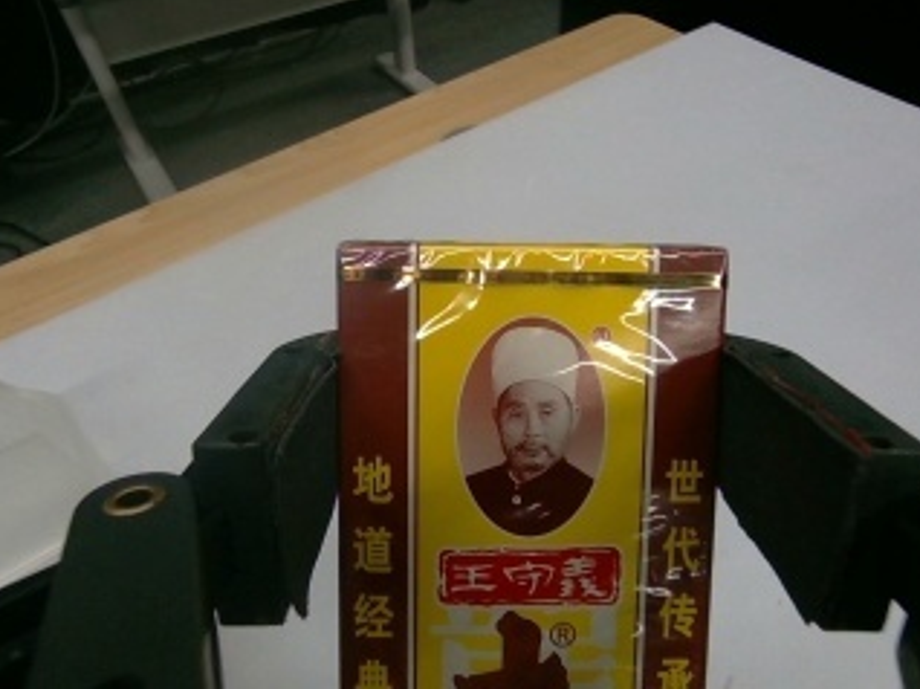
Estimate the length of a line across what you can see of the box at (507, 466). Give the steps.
Physical span: about 5.4 cm
Edges: (342, 466), (713, 466)
Span in pixels = 713 - 342 = 371 px
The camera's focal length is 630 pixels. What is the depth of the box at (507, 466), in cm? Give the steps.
Distance = focal length * physical span / span in pixels = 630 * 5.4 / 371 = 9.2 cm
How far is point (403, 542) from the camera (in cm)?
9.1
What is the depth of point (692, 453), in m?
0.091
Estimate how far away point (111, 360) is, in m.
0.311
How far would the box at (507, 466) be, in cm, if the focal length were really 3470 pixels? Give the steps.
Distance = focal length * physical span / span in pixels = 3470 * 5.4 / 371 = 50.5 cm
